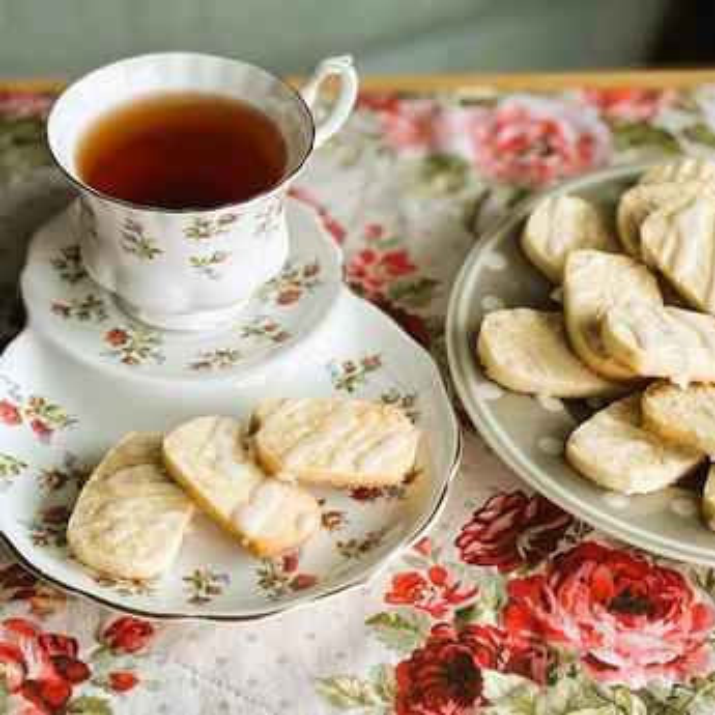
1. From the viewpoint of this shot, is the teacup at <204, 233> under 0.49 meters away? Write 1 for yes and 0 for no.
0
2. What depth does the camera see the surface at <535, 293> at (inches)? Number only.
27.1
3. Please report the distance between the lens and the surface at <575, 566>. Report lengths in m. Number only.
0.625
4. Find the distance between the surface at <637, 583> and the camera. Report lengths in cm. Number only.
62.2
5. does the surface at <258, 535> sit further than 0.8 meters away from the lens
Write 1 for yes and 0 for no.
0
